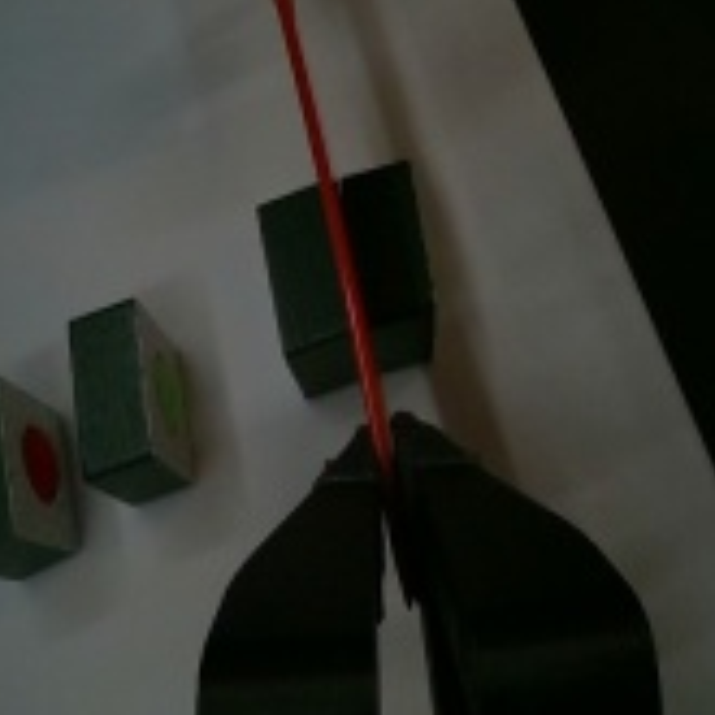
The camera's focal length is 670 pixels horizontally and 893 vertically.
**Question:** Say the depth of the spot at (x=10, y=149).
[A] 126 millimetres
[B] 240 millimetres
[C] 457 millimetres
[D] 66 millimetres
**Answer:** B

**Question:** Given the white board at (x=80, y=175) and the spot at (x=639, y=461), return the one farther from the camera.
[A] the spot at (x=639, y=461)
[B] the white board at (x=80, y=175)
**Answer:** B

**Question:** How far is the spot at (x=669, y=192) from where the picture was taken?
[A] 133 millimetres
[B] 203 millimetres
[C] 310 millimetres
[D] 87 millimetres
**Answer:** B

